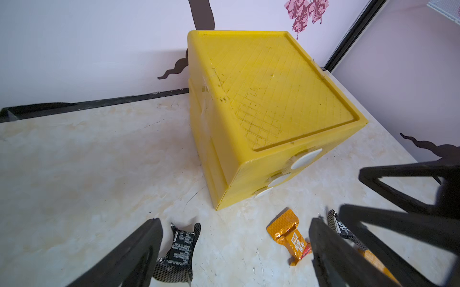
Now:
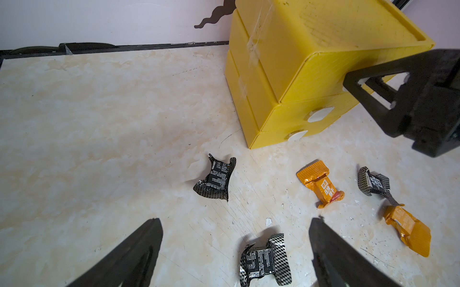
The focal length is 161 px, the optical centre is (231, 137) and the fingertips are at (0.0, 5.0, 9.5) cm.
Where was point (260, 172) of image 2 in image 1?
[228, 233]
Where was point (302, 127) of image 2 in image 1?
[266, 186]
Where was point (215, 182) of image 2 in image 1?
[178, 257]
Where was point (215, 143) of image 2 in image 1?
[179, 206]
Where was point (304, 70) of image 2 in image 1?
[243, 170]
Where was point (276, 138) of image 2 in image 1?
[242, 196]
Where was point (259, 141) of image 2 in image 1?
[224, 202]
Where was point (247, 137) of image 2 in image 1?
[212, 197]
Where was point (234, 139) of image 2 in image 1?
[200, 197]
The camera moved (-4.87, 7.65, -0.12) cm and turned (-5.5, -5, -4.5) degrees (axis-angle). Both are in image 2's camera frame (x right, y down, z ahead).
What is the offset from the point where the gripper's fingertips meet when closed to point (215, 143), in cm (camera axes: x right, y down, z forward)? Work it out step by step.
Same point in image 1: (179, 206)
Lens distortion: small, but non-square pixels can throw off triangulation
Depth by eye ≈ 33.5 cm
Right of the camera = (x - centre x) * depth / focal length = (215 - 231) * 33.5 / 161 = -3.3 cm
Down from the camera = (y - centre y) * depth / focal length = (143 - 137) * 33.5 / 161 = 1.2 cm
Offset = (right, down, depth) - fingertips = (-3.3, 1.2, 33.5) - (0.0, 5.0, 9.5) = (-3.3, -3.8, 24.0) cm
Would the fingertips close on that exact spot? no
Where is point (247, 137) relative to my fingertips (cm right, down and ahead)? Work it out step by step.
Same point in image 1: (212, 197)
Lens distortion: small, but non-square pixels can throw off triangulation
Depth by eye ≈ 33.1 cm
Right of the camera ≈ 3.1 cm
Down from the camera ≈ 0.1 cm
Offset = (right, down, depth) - fingertips = (3.1, 0.1, 33.1) - (0.0, 5.0, 9.5) = (3.1, -4.9, 23.6) cm
Would the fingertips close on that exact spot? no
